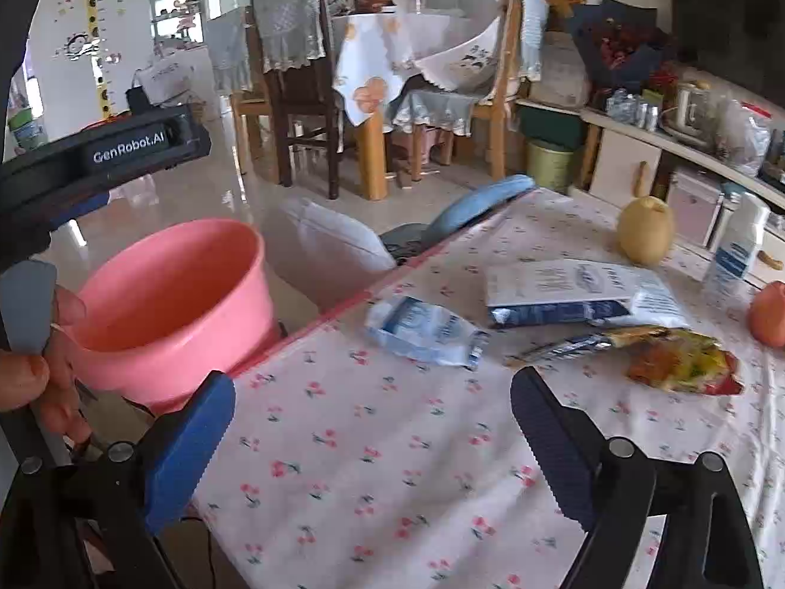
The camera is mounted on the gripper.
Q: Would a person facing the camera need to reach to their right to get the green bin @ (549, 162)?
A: No.
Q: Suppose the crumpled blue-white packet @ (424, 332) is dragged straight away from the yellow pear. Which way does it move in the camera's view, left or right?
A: Left.
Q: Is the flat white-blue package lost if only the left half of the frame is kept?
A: Yes.
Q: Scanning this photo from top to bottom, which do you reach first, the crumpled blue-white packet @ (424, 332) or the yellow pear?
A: The yellow pear.
